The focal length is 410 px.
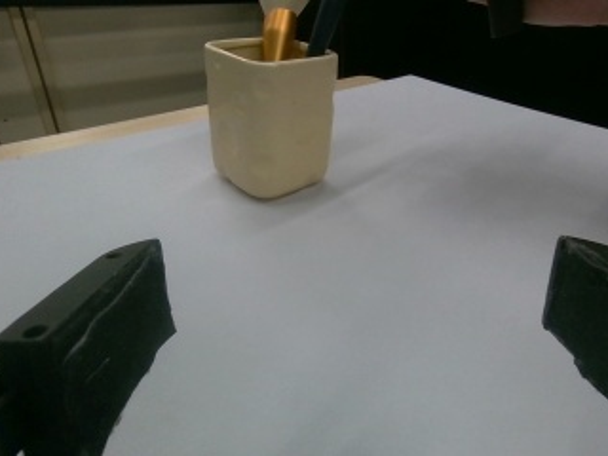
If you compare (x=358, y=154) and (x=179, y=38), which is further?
(x=179, y=38)

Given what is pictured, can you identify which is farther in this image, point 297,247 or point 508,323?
point 297,247

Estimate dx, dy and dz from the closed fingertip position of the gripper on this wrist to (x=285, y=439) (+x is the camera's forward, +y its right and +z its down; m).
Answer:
(0.062, -0.021, 0.083)

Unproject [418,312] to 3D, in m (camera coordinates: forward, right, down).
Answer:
(0.240, 0.068, 0.050)

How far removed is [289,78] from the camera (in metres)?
0.283

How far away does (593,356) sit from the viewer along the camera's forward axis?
7.6cm

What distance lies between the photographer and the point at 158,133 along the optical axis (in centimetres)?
43.9

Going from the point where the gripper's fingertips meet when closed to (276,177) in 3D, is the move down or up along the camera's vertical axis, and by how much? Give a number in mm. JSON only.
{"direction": "up", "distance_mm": 46}

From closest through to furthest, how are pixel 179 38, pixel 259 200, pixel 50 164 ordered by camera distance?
1. pixel 259 200
2. pixel 50 164
3. pixel 179 38

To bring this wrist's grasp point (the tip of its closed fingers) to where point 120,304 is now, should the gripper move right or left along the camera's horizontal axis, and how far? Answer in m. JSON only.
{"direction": "left", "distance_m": 0.046}

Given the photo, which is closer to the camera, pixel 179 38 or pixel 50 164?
pixel 50 164

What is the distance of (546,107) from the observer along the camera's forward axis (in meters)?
0.872

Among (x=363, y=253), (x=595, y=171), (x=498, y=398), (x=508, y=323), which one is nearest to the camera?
(x=498, y=398)

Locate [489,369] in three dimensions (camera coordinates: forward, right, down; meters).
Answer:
(0.208, 0.095, 0.073)

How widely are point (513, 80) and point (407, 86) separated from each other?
422mm

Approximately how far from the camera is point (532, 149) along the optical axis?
0.465 m

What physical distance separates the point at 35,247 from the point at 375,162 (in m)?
0.293

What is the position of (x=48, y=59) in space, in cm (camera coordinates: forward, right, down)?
(125.8, -77.0, -50.8)

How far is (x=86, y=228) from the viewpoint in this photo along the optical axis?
0.961 feet

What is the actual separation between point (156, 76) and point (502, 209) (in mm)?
1462

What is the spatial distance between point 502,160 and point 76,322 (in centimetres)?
45.2

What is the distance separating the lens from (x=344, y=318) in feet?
0.767

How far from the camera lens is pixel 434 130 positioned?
0.498 meters

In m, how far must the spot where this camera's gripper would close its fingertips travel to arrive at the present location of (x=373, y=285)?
0.151

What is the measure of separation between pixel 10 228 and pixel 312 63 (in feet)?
0.784

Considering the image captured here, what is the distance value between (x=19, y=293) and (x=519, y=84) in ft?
3.276

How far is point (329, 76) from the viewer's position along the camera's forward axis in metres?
0.308
